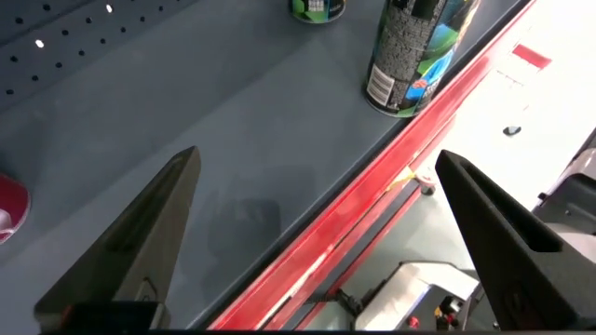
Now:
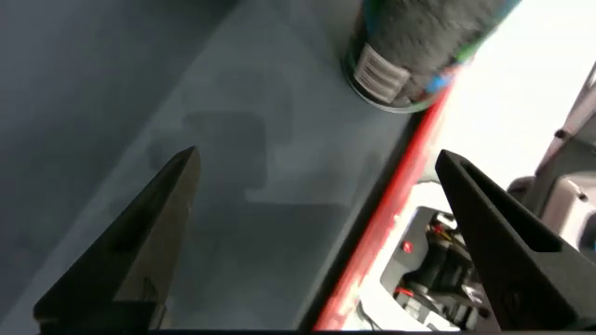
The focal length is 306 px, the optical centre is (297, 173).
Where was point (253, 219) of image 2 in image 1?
[285, 154]
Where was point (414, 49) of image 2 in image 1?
[396, 63]
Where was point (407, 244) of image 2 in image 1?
[414, 320]
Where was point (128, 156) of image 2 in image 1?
[221, 107]
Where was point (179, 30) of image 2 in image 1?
[269, 51]
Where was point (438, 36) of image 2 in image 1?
[406, 55]
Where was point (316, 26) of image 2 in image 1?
[351, 63]
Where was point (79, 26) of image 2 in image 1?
[214, 40]
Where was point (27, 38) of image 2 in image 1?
[184, 41]
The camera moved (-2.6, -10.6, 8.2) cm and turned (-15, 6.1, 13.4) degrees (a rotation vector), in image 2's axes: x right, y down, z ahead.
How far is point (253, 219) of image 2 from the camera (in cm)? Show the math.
Match in image 1: (285, 154)
Lens distortion: small
Corrected for the turn = (285, 154) rotated by (15, -6.1, -13.4) degrees = (237, 78)
Shift in y = 78 − 219 = -141 px
Pixels from centre = 78 − 173 = -95 px
Depth = (focal length × move down − pixels from centre × move ahead) ÷ shift = (306 × (-10.6) − (-95) × 8.2) ÷ (-141) = (-3243.6 − (-779)) ÷ (-141) = -2464.6 ÷ (-141) = 17.5 cm
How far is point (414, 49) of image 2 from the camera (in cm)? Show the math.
Match in image 1: (396, 63)
Lens distortion: small
Corrected for the turn = (396, 63) rotated by (15, -6.1, -13.4) degrees = (332, -54)
Shift in y = -54 − 49 = -103 px
Pixels from centre = -54 − 173 = -227 px
Depth = (focal length × move down − pixels from centre × move ahead) ÷ shift = (306 × (-10.6) − (-227) × 8.2) ÷ (-103) = (-3243.6 − (-1861.4)) ÷ (-103) = -1382.2 ÷ (-103) = 13.4 cm
